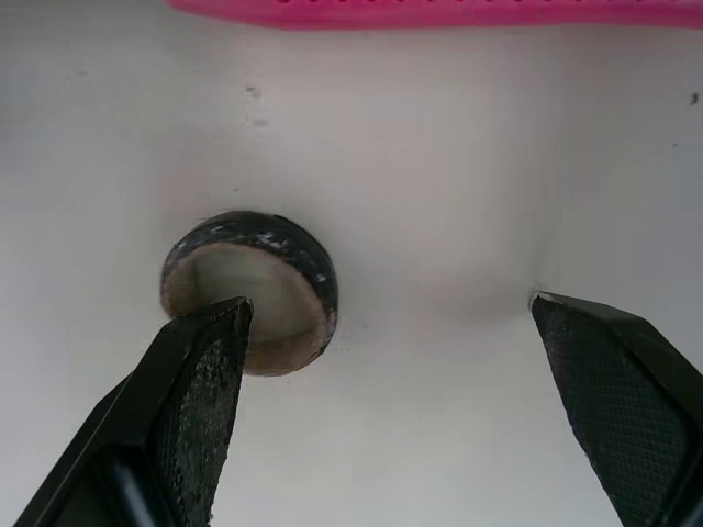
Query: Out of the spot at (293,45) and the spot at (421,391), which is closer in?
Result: spot at (293,45)
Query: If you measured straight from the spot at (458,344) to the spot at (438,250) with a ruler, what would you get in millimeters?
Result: 26
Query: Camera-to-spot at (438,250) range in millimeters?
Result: 99
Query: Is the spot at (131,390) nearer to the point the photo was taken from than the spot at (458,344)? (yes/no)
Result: yes
